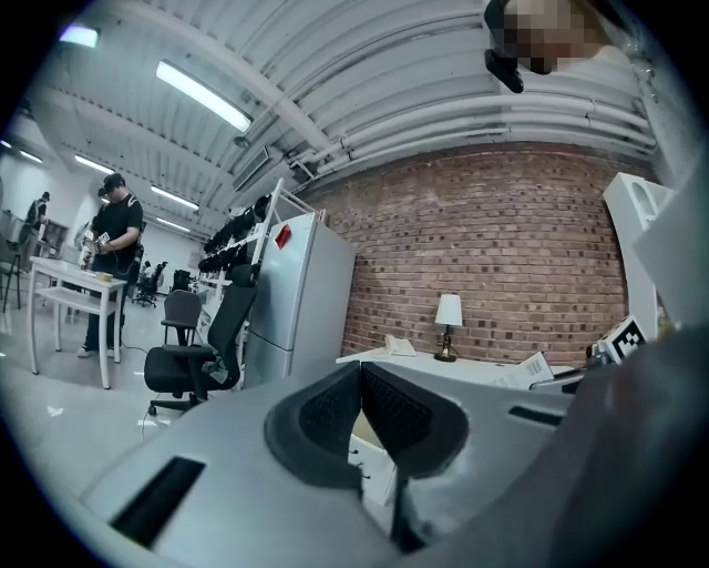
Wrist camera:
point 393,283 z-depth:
1.2 m.
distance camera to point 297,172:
1.9 m.
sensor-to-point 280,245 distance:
1.1 m.
